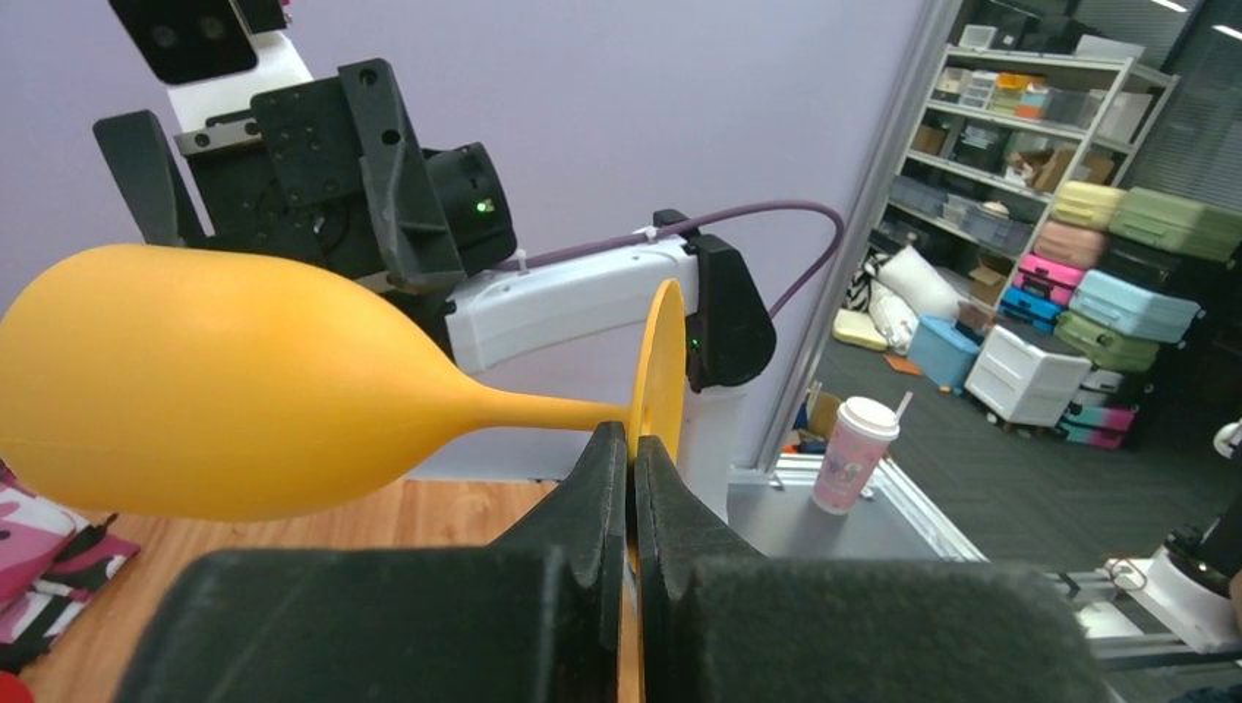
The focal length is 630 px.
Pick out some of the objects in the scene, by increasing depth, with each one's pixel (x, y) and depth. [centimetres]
pink patterned cloth: [53, 561], 56.5 cm
pink cup with straw: [864, 428], 90.2 cm
green suitcase: [1176, 224], 318.9 cm
light blue suitcase: [1125, 308], 333.9 cm
green suitcase: [1110, 350], 337.0 cm
white storage box: [1025, 375], 338.4 cm
pink suitcase: [1078, 248], 363.2 cm
pink suitcase: [1055, 281], 370.1 cm
white storage box: [1121, 122], 376.4 cm
white storage box: [1088, 46], 382.0 cm
blue storage bin: [946, 356], 385.2 cm
blue storage bin: [1017, 303], 388.5 cm
white pillow: [891, 317], 416.0 cm
white pillow: [907, 273], 421.0 cm
white storage box: [980, 90], 425.2 cm
white storage box: [979, 37], 433.5 cm

